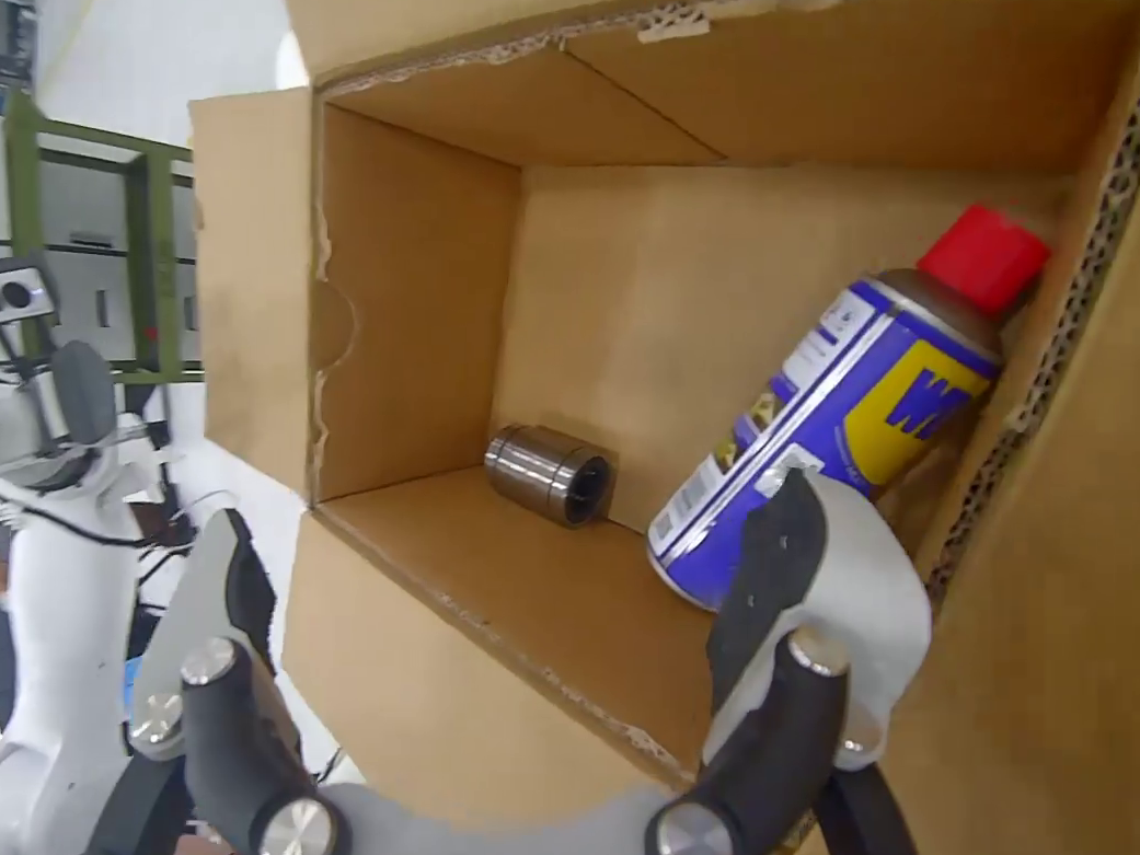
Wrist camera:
Which direction, left or right, would a camera pan that heads away from the red cap @ x=987, y=260? Left
For someone facing the lens head-on, which arm, left or right, could reach the red cap @ x=987, y=260 without crossing their body? Left
